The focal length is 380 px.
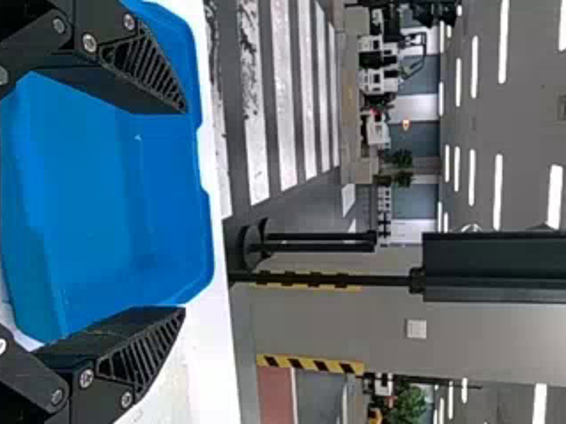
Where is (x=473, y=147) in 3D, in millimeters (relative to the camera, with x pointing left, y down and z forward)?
(-3858, -1314, 7404)

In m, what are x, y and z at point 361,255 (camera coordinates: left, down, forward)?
(-0.617, 0.338, 2.943)

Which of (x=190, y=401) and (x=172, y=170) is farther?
(x=190, y=401)

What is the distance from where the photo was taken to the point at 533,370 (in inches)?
89.66

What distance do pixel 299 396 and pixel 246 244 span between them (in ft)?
7.16

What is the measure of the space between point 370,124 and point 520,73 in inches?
171.30

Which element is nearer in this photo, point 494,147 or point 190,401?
point 190,401

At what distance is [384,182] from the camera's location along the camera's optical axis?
11249mm

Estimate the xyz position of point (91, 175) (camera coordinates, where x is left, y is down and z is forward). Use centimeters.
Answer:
(20.0, -3.8, 42.1)

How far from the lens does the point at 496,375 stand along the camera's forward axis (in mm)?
2357

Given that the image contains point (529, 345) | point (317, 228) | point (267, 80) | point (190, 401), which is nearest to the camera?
point (190, 401)

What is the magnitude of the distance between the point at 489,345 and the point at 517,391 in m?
3.20

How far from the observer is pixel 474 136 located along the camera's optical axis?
7356mm

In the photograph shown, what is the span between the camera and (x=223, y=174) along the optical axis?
2.42m

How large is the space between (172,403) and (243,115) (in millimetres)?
2337

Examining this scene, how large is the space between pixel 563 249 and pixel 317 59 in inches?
160.22

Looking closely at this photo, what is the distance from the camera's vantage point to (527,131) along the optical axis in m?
4.63

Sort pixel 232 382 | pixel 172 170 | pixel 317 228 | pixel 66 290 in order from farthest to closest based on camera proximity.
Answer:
1. pixel 317 228
2. pixel 232 382
3. pixel 172 170
4. pixel 66 290

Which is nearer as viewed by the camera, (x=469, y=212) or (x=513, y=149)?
(x=513, y=149)

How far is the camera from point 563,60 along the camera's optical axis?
11.979 feet

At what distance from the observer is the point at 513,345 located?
2288 millimetres

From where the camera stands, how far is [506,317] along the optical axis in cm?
227.2

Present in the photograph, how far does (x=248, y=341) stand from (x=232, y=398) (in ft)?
6.88
